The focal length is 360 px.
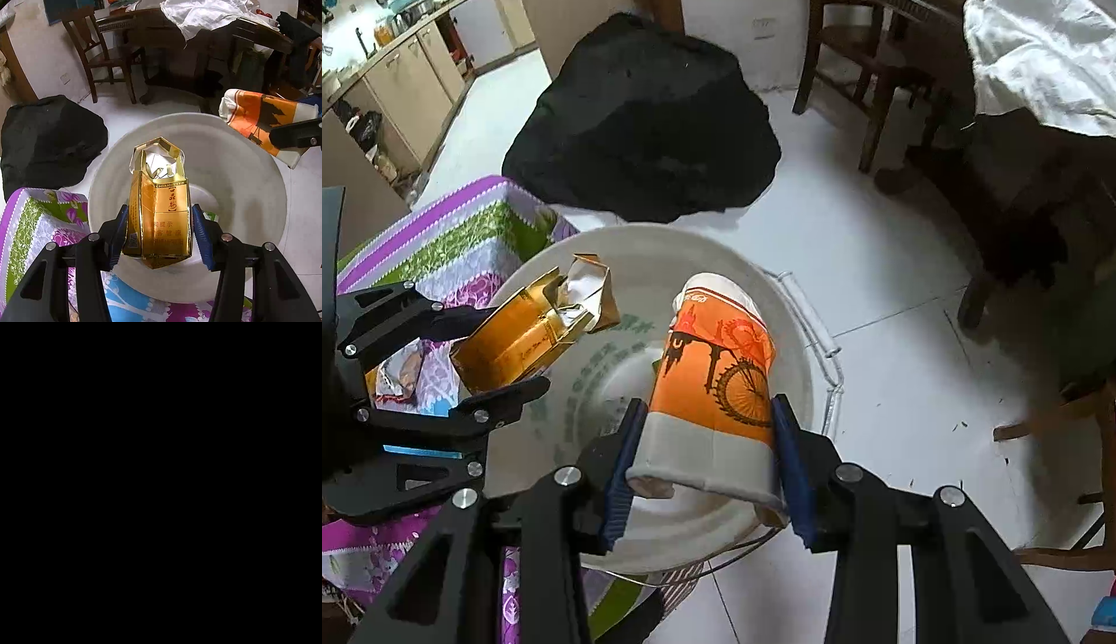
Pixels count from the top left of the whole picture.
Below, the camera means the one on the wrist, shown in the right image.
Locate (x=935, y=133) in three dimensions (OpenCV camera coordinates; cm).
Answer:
(84.8, -73.4, 104.2)

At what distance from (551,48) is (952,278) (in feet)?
5.66

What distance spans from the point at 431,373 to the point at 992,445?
1101 mm

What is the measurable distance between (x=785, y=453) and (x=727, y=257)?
0.17 meters

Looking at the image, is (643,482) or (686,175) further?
(686,175)

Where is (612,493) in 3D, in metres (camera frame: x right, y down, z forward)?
(-0.025, 0.041, 0.074)

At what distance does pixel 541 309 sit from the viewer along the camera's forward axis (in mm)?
179

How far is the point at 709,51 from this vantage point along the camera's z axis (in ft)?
3.07

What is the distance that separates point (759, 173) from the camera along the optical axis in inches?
39.84

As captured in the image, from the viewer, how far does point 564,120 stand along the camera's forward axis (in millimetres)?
874

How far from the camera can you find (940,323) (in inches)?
32.09

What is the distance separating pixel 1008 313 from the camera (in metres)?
0.81

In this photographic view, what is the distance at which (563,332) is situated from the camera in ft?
0.58

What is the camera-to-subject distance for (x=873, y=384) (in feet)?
2.51

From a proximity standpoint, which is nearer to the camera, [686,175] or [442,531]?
[442,531]

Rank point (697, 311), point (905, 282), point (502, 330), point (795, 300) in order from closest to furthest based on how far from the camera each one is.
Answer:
point (697, 311)
point (502, 330)
point (795, 300)
point (905, 282)

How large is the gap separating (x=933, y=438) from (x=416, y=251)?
3.457 feet
